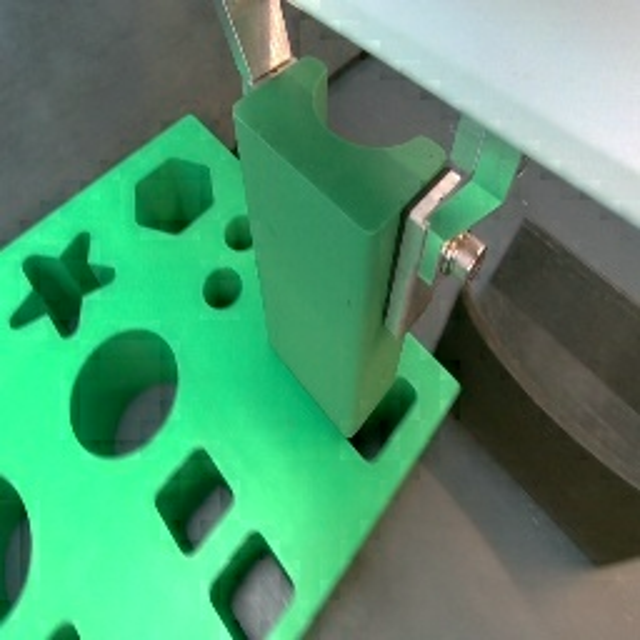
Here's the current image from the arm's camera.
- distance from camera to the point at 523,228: 25.9 cm
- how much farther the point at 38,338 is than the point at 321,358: 4.3 cm
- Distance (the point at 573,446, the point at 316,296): 13.5 cm
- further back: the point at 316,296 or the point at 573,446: the point at 573,446
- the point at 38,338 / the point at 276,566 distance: 15.3 cm
